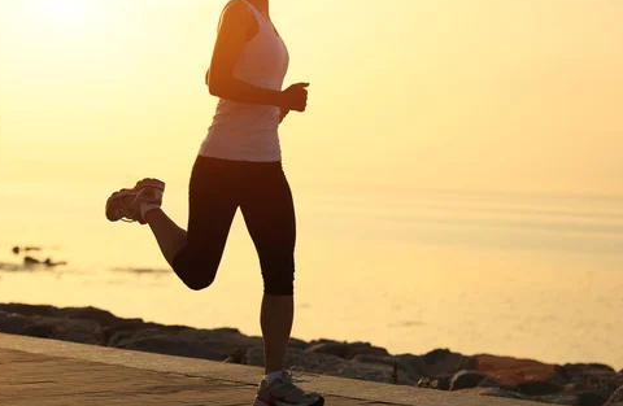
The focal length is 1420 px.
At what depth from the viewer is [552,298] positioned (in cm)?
3393

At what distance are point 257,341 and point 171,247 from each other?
10.6 meters

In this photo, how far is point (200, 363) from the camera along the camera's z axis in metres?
8.43

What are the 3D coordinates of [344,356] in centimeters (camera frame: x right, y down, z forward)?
(39, 180, 1671)

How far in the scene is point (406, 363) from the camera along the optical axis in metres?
17.0

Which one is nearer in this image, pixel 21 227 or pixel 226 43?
pixel 226 43

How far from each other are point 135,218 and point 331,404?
4.34 feet

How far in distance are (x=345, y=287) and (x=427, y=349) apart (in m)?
11.8

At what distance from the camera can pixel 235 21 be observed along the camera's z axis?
20.9ft

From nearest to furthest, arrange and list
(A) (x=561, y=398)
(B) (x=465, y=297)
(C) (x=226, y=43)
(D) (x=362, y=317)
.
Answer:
1. (C) (x=226, y=43)
2. (A) (x=561, y=398)
3. (D) (x=362, y=317)
4. (B) (x=465, y=297)

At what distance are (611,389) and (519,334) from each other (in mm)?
11296

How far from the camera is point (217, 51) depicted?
6.40m

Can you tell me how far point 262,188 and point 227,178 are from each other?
166 mm

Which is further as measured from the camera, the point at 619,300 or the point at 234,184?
the point at 619,300

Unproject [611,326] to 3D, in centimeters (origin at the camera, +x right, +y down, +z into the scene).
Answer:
(592, 243, 2801)

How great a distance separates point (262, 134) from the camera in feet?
21.2

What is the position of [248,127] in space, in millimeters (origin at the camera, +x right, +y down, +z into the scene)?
(-283, -339, 6414)

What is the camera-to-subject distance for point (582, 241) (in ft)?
243

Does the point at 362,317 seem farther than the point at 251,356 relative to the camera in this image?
Yes

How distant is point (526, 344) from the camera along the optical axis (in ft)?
81.0

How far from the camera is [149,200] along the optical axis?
681cm

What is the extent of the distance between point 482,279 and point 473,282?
1523 millimetres

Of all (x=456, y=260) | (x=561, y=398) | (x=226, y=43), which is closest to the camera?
(x=226, y=43)
